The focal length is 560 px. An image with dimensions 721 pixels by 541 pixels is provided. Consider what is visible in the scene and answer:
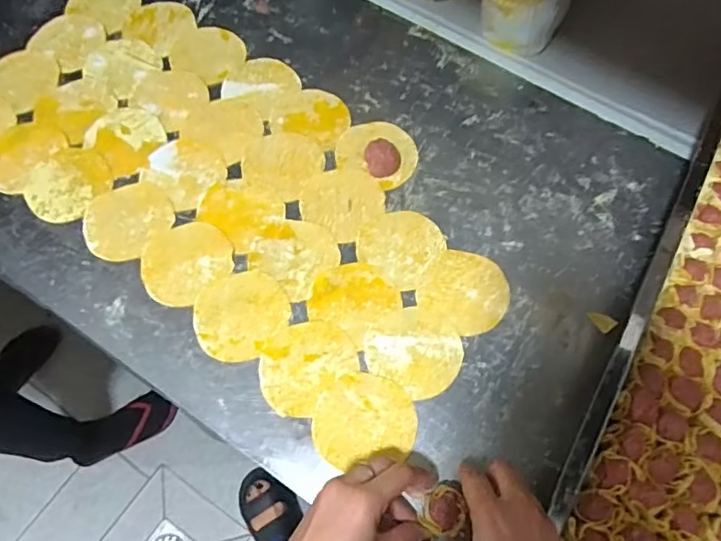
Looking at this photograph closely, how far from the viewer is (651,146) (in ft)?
1.87

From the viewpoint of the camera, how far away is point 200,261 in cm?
52.6

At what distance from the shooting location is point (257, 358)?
49.1 centimetres

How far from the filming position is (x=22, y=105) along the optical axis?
605 mm

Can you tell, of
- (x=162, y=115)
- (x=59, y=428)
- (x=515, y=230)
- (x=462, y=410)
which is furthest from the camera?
(x=59, y=428)

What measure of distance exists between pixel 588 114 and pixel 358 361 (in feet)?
1.20

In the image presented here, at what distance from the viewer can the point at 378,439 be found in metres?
0.46

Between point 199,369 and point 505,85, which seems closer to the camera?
point 199,369

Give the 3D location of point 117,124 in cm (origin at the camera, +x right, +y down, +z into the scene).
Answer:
(-25.2, -15.1, 58.7)

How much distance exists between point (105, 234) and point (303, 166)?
201mm

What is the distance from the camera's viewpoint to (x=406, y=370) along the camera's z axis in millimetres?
483

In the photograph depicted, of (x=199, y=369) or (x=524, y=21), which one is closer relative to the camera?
(x=199, y=369)

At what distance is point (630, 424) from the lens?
16.76 inches

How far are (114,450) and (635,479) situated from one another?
1.11 meters

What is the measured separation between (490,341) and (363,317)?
0.12 meters

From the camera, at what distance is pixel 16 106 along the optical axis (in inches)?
23.72

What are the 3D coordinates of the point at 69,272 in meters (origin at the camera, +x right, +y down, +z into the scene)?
(-0.269, 0.001, 0.526)

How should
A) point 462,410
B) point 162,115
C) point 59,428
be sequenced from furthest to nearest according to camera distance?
1. point 59,428
2. point 162,115
3. point 462,410

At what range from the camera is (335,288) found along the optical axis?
51.5 centimetres

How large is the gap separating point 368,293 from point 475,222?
0.425 ft

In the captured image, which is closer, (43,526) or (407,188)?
(407,188)

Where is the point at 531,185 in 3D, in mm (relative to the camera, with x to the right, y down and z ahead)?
(173, -86, 557)

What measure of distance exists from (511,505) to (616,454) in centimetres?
12.2
